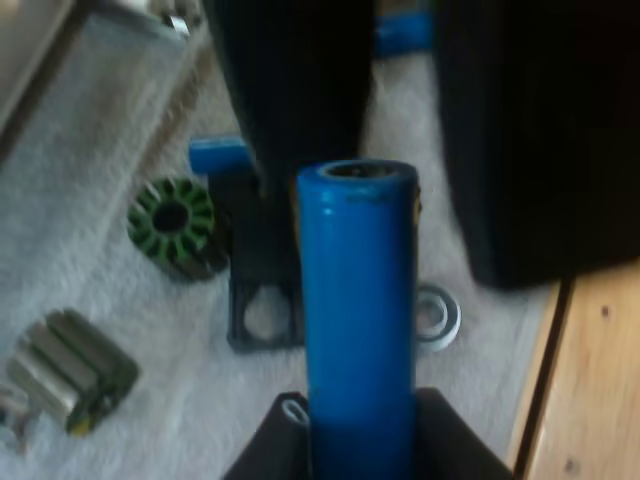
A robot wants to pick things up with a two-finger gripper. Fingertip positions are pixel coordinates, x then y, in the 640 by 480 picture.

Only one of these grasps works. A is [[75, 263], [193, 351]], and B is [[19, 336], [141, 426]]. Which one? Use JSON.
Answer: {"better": "B", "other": "misses"}

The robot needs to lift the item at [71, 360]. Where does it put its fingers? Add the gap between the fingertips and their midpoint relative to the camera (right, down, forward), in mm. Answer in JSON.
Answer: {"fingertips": [[1, 418], [163, 314]], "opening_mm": 86, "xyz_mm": [-117, 54, 286]}

